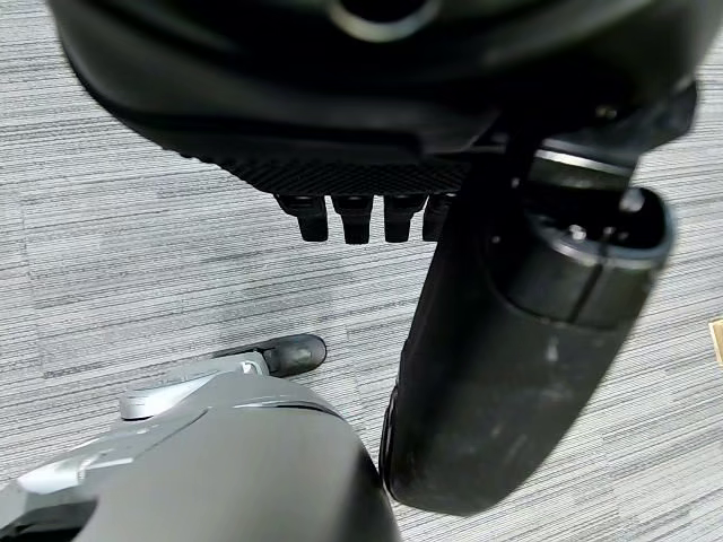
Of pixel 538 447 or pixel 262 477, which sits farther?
pixel 262 477

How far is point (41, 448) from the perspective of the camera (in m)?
0.519

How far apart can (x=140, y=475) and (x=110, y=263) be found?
60.9cm

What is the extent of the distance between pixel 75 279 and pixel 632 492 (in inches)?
44.28

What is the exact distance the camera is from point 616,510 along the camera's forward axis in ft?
2.313

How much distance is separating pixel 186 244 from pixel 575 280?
0.656m

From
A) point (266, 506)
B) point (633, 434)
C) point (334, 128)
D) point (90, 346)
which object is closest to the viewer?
point (334, 128)

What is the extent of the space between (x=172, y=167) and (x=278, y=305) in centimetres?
30.6

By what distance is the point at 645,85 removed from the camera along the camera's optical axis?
0.045m

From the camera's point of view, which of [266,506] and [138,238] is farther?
[138,238]

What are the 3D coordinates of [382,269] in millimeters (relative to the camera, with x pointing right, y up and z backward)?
(5, 32, -655)

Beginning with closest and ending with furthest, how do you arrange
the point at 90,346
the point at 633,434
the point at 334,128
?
1. the point at 334,128
2. the point at 90,346
3. the point at 633,434

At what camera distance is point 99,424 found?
53.8 cm

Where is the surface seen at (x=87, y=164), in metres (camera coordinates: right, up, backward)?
(-0.496, 0.207, -0.576)

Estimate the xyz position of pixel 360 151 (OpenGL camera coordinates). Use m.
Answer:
(-0.003, 0.024, -0.062)

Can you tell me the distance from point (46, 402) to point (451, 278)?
73.1 cm

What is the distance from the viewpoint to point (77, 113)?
0.583 meters

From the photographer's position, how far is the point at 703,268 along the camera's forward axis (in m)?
0.815

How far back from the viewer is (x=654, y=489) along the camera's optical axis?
72.5cm

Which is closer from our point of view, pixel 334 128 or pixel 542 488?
pixel 334 128

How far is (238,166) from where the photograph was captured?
0.259 ft

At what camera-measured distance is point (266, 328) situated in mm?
599

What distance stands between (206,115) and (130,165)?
0.692m
